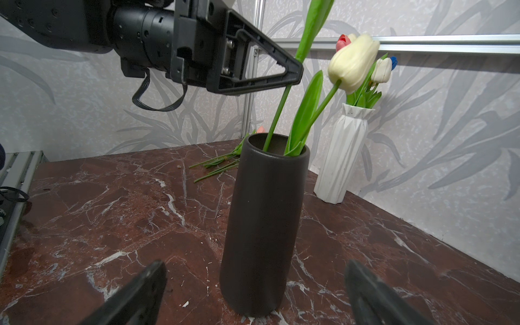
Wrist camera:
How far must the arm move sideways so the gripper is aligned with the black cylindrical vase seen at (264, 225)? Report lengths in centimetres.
It's 1.3 cm to the right.

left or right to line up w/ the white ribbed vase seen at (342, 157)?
Going by the photo, right.

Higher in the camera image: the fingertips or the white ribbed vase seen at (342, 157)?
In the camera image, the white ribbed vase seen at (342, 157) appears higher than the fingertips.

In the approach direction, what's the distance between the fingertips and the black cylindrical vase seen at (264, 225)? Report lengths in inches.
3.2 in.

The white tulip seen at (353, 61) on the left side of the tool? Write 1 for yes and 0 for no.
0

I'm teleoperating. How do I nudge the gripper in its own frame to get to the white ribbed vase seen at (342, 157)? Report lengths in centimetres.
Measured from the fingertips in the gripper's frame, the white ribbed vase seen at (342, 157) lies 22.4 cm to the right, 10.2 cm down and 34.6 cm forward.

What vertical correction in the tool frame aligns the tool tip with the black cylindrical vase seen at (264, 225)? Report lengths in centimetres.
The up/down move of the end effector in its own frame that lines it up with the black cylindrical vase seen at (264, 225) is 5.0 cm down.

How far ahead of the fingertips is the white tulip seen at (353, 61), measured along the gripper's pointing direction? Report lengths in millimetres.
The white tulip seen at (353, 61) is 103 mm ahead.

